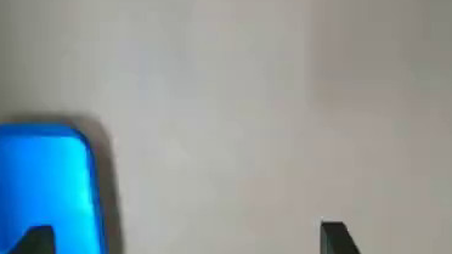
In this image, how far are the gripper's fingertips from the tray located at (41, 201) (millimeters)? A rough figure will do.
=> 185 millimeters
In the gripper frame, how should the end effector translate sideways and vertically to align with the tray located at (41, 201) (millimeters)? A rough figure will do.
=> 106 millimeters to the left and 52 millimeters down
